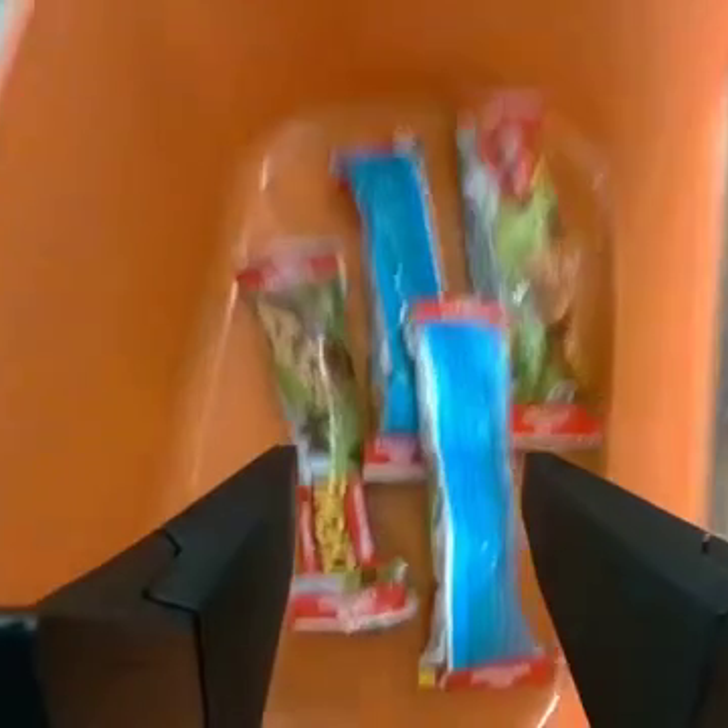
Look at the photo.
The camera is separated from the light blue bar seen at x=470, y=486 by 20.0 centimetres.
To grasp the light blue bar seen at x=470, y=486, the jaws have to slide right.
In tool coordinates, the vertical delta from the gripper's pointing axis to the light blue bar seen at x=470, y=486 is 4.6 centimetres down.
